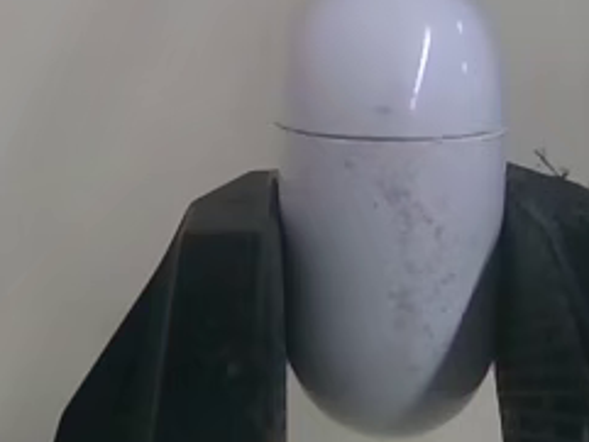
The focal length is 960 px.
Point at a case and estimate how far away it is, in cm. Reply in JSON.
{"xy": [389, 191], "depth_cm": 7.8}
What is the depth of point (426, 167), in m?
0.079
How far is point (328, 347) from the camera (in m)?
0.079
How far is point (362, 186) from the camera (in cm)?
7.9
